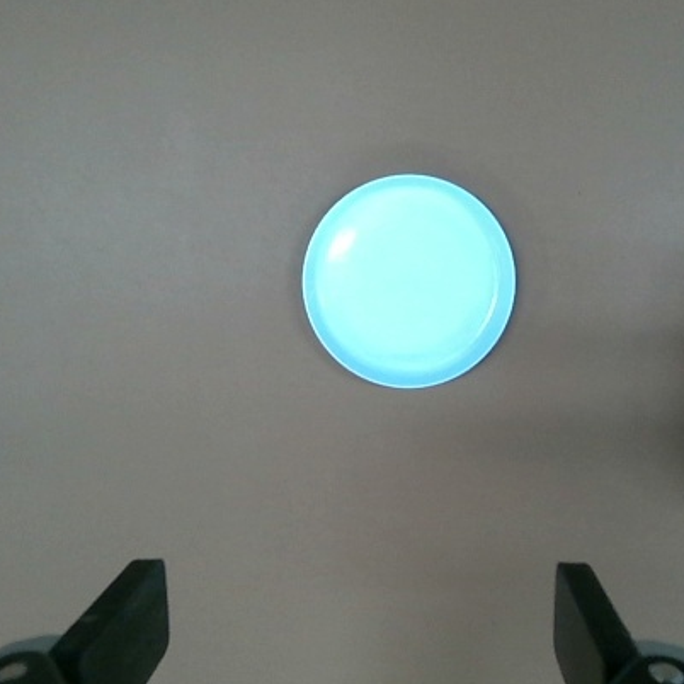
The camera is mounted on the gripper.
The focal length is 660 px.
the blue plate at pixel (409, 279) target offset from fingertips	right 0.016 meters, then up 0.088 meters, then forward 0.434 meters
